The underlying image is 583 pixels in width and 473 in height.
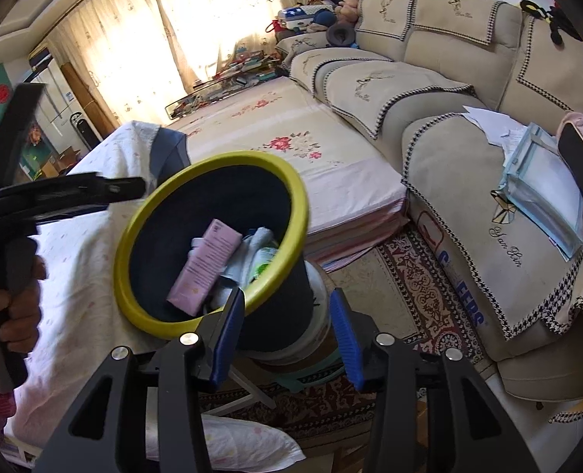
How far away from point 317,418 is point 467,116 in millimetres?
1062

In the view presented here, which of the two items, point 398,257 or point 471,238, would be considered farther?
point 398,257

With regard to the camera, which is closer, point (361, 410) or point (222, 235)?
point (222, 235)

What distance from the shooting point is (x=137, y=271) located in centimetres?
24.7

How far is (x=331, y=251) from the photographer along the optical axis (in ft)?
2.84

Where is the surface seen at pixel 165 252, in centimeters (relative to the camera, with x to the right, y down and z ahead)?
(-17.7, 2.3, 30.4)

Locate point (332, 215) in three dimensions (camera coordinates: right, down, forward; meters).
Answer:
(0.140, -0.071, 0.798)

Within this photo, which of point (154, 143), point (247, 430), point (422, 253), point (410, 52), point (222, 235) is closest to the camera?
point (247, 430)

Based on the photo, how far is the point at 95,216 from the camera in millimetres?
218

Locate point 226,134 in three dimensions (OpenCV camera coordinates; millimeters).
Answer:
(-426, -671, 1429)

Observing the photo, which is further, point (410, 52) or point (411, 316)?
point (410, 52)

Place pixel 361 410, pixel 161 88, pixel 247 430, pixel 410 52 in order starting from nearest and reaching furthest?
1. pixel 247 430
2. pixel 361 410
3. pixel 410 52
4. pixel 161 88

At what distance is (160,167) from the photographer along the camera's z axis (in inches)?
18.25

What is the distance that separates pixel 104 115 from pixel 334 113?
2.63 metres

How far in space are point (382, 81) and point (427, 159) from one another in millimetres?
451

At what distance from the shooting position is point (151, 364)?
0.06 meters

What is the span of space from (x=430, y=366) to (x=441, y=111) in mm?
876

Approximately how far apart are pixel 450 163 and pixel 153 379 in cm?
68.9

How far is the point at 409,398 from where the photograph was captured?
0.05 meters

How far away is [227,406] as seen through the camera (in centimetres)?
60.2

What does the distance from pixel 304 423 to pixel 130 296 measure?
0.70 meters

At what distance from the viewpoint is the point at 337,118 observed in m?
1.20

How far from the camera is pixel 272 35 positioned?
1.93 m
